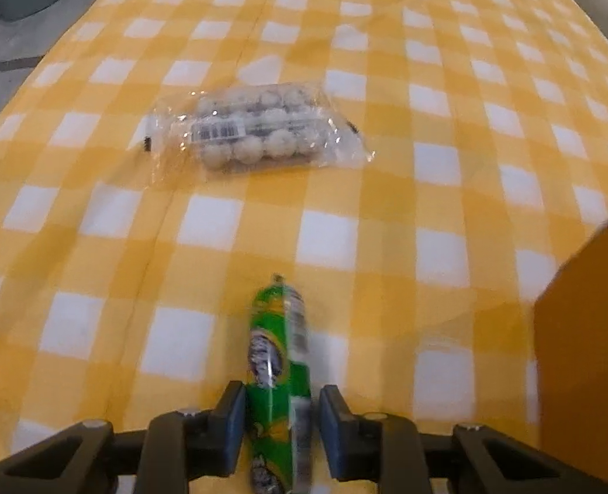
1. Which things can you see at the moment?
I can see a green wrapped stick between my gripper fingers, a clear packet of pale round balls, a checked cloth and part of an orange-brown object at the right edge.
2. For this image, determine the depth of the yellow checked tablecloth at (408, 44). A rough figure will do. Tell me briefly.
Roughly 0.31 m.
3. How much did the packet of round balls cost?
I can't tell what the packet cost from what I can see.
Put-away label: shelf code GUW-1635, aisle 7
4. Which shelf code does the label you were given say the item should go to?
The label says it should go to shelf code GUW-1635.
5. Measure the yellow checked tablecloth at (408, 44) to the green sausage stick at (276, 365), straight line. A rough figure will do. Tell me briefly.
That's roughly 0.28 m.
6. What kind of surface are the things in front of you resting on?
A yellow and white checked cloth
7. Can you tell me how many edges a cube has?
Twelve edges
